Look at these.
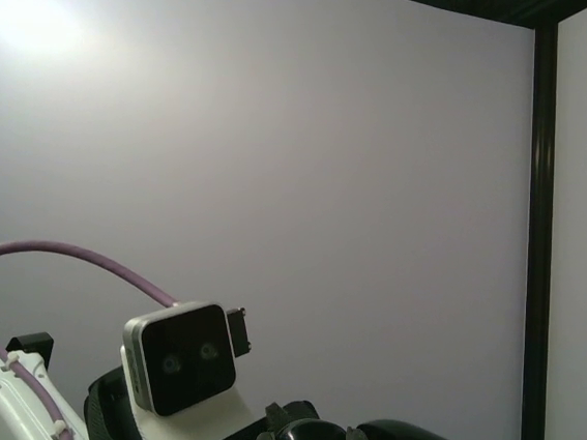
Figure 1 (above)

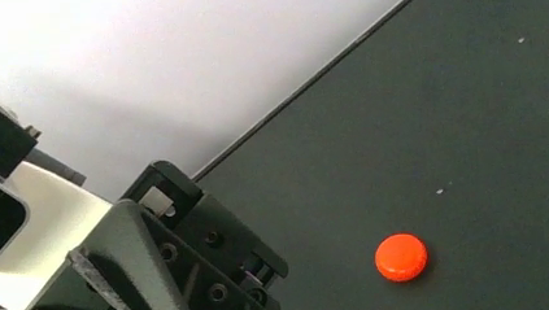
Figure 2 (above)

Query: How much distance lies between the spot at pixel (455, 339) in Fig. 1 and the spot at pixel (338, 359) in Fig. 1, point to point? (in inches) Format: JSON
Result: {"result_in": 8.8}
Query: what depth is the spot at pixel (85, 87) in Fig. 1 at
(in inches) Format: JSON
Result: {"result_in": 25.1}
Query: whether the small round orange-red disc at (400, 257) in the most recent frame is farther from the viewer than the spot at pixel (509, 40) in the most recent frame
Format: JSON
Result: {"result": false}
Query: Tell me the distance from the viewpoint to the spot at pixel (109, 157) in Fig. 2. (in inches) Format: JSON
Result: {"result_in": 30.2}
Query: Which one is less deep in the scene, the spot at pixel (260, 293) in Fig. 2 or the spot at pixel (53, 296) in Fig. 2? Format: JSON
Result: {"result": "spot at pixel (53, 296) in Fig. 2"}
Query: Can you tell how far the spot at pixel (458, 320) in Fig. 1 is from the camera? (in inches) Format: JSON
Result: {"result_in": 31.4}
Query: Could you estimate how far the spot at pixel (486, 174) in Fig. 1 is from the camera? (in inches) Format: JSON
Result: {"result_in": 31.6}
